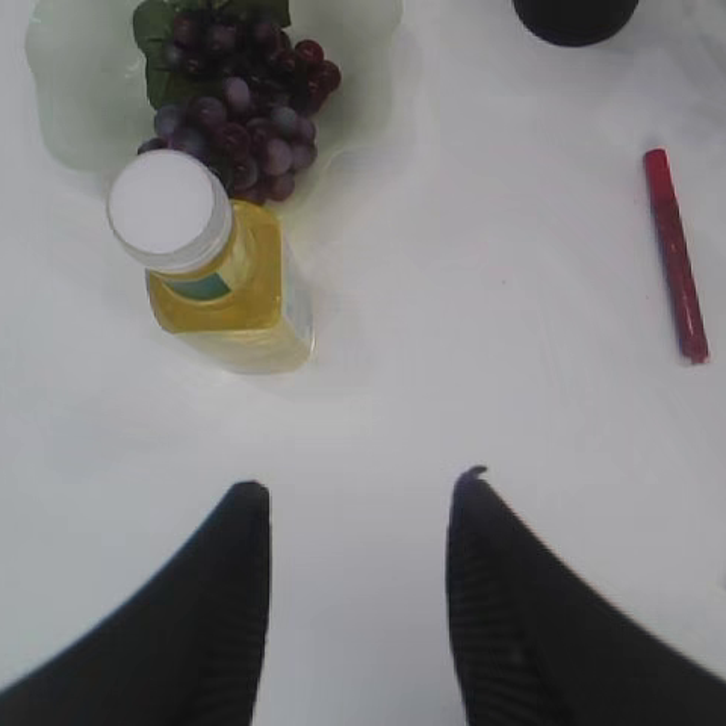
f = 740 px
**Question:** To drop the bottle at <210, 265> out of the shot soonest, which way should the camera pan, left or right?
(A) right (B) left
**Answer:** A

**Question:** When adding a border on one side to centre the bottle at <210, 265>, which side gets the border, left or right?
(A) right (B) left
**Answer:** B

